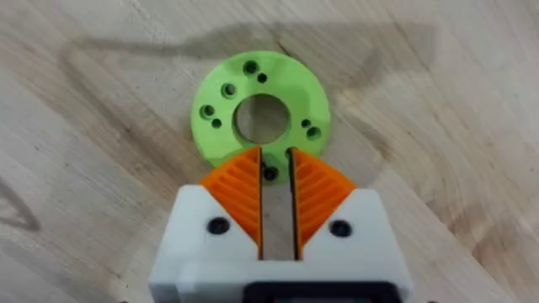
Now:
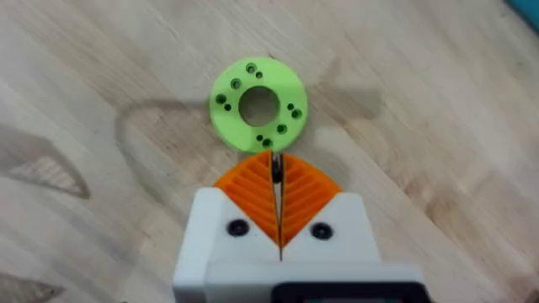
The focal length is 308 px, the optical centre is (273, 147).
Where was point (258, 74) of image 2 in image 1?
[260, 77]
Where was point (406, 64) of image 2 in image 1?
[473, 61]
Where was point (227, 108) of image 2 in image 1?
[216, 124]
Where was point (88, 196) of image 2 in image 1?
[36, 228]
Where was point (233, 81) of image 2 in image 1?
[225, 85]
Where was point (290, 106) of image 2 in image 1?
[306, 122]
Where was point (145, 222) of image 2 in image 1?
[113, 260]
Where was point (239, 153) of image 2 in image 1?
hidden
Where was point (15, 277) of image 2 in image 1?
out of view
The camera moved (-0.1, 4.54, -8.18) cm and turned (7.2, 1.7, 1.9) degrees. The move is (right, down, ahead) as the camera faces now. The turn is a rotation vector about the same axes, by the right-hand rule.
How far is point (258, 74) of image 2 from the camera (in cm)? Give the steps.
Same point in image 1: (260, 77)
Lens distortion: small
Corrected for the turn = (260, 77) rotated by (-7.2, -1.7, -1.9) degrees = (250, 117)
Shift in y = 117 - 74 = 43 px
Pixels from centre = 117 - 147 = -30 px
Depth = (focal length × move down - pixels from centre × move ahead) / shift = (308 × 4.54 - (-30) × (-8.18)) / 43 = (1398.32 - 245.4) / 43 = 1152.92 / 43 = 26.8 cm
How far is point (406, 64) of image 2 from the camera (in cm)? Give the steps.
Same point in image 1: (473, 61)
Lens distortion: small
Corrected for the turn = (473, 61) rotated by (-7.2, -1.7, -1.9) degrees = (453, 97)
Shift in x = 453 - 406 = 47 px
Pixels from centre = 453 - 273 = 180 px
Depth = (focal length × move right - pixels from centre × move ahead) / shift = (308 × (-0.1) - 180 × (-8.18)) / 47 = (-30.8 - (-1472.4)) / 47 = 1441.6 / 47 = 30.7 cm
